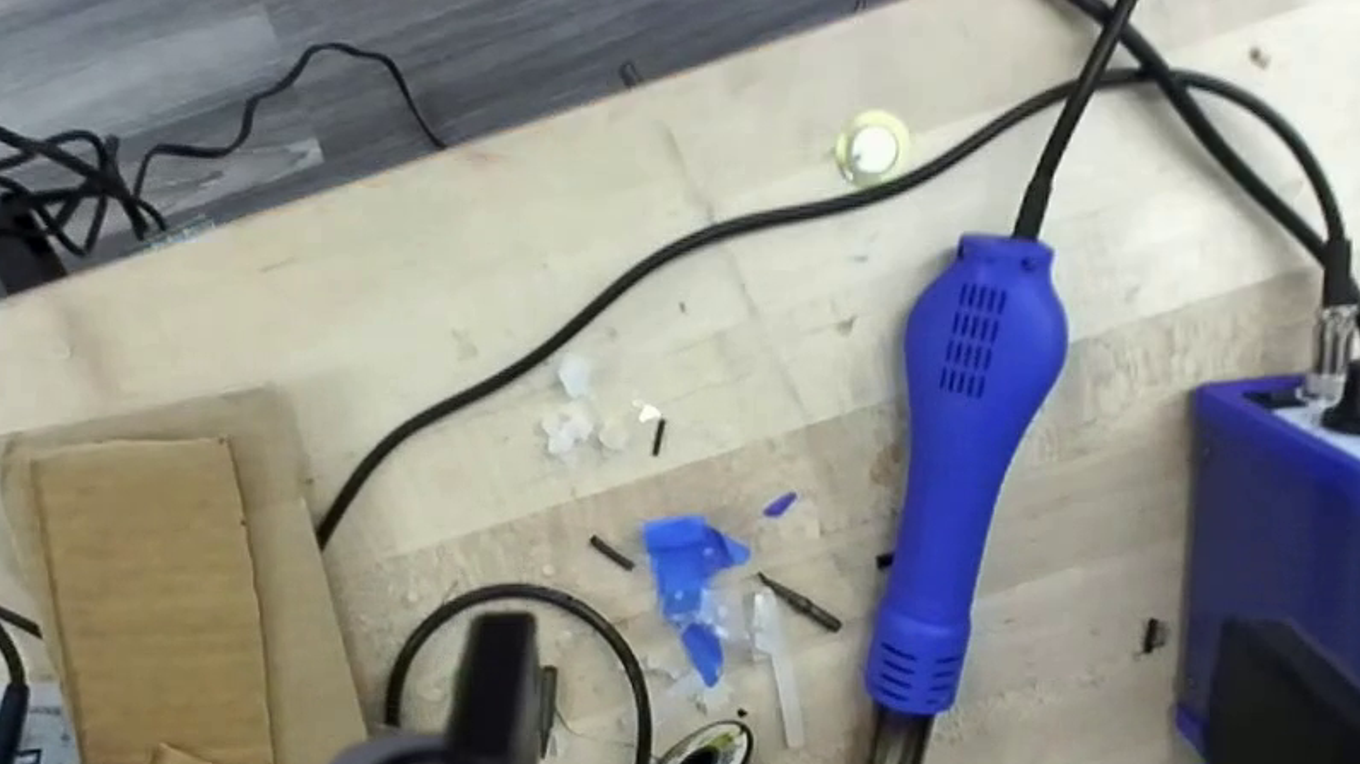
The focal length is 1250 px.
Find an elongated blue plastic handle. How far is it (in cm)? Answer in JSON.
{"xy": [988, 322], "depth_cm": 42.9}
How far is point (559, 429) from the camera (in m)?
0.472
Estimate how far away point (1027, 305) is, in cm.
42.6
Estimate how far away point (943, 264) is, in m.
0.462
